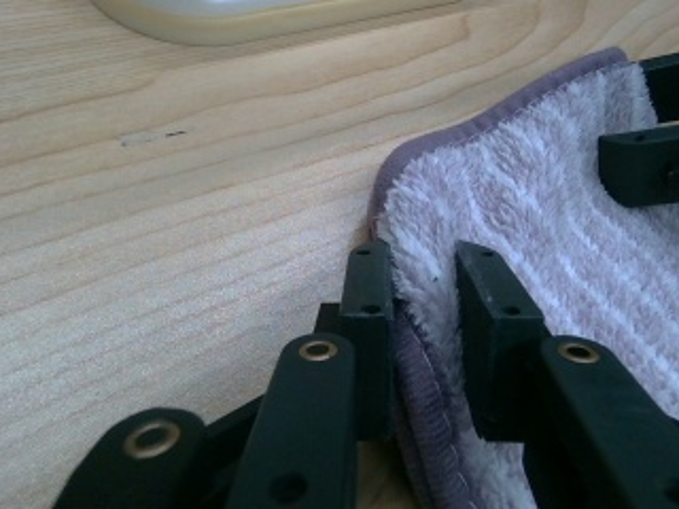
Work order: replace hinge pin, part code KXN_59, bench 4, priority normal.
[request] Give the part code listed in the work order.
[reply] KXN_59
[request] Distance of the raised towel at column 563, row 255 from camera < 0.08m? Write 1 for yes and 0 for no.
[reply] 0
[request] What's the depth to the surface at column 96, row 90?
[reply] 0.133m
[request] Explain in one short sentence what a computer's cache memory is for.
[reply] Cache memory keeps frequently used data close to the processor so it can be reached quickly.
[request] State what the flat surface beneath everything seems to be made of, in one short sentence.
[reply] It seems to be made of light-coloured wood or a wood-look laminate.
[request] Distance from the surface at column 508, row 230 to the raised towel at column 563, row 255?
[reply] 0.018m
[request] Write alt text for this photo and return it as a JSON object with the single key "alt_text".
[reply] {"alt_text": "Black gripper jaws at the edge of a fluffy, pale purple cloth on a light wooden surface"}
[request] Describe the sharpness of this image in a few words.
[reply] Slightly soft and grainy
